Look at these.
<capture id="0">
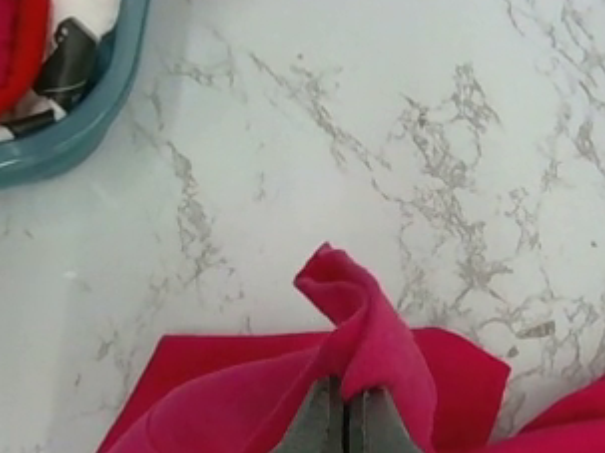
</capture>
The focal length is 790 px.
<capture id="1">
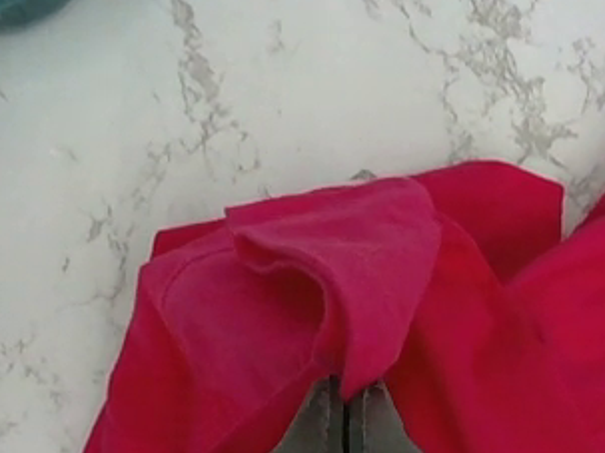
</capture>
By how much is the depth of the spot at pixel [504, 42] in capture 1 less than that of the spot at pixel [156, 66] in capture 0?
94 mm
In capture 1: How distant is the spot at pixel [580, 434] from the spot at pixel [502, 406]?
41 mm
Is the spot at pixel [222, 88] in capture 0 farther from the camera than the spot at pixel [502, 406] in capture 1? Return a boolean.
true
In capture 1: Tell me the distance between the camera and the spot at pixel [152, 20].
412 mm
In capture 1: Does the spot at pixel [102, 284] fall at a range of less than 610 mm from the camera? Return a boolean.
true
